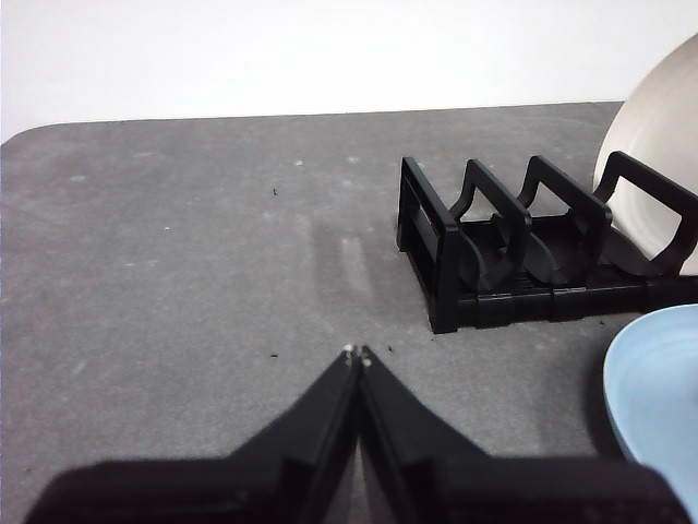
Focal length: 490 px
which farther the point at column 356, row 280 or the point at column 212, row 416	the point at column 356, row 280
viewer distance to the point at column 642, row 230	39.3 centimetres
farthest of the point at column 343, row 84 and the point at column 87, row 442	the point at column 343, row 84
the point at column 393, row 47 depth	73.4 centimetres
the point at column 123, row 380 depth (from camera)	28.2 centimetres
